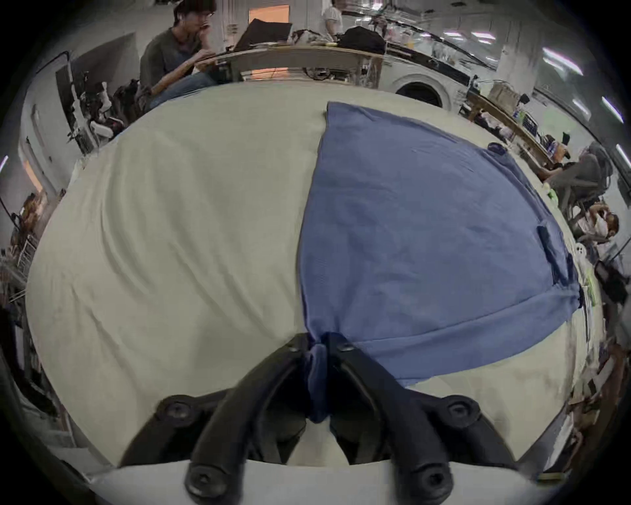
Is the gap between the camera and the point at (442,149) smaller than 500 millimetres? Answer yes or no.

yes

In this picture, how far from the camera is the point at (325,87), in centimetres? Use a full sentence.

Looking through the camera, the point at (325,87) is about 42.0 centimetres away.

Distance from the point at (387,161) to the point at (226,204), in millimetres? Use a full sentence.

Going straight from the point at (226,204) to the point at (387,161) covers 193 millimetres.

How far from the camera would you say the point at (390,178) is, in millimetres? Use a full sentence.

The distance between the lens and the point at (390,178) is 192 millimetres.

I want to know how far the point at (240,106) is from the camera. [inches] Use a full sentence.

The distance between the lens and the point at (240,106) is 12.0 inches.

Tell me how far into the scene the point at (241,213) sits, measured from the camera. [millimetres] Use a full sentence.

The point at (241,213) sits 151 millimetres from the camera.

